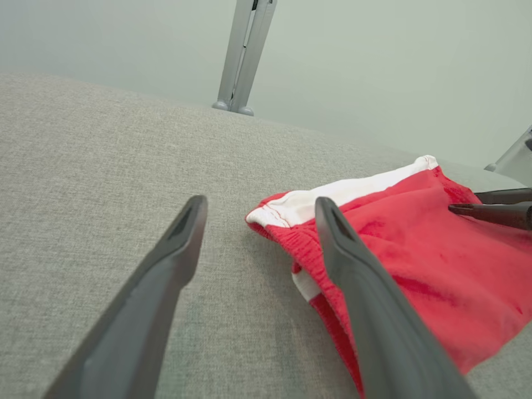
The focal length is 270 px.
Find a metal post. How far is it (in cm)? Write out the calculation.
Pixel: (245, 56)
Opposite edges: (227, 50), (260, 57)
Apparent size = sqrt((260 - 227)**2 + (57 - 50)**2) = 34 px
Actual size ~ 7.5 cm
Depth = focal length * actual size / apparent size = 270 * 7.5 / 34 = 59.6 cm
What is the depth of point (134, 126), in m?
0.25
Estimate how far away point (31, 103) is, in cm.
23.7
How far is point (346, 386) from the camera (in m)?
0.13
